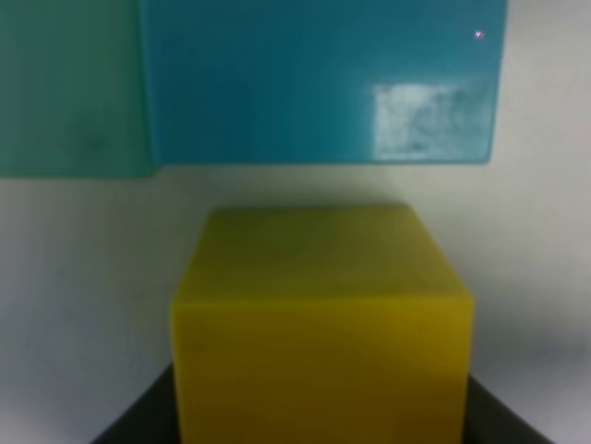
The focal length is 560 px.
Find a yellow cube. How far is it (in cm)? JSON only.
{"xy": [319, 319], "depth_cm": 7.5}
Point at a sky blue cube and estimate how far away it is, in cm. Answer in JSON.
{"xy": [319, 78], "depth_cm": 6.2}
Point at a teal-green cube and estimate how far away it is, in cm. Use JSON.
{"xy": [75, 88], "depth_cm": 6.3}
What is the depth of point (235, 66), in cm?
6.1
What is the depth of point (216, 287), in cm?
7.8
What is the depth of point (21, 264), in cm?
11.2
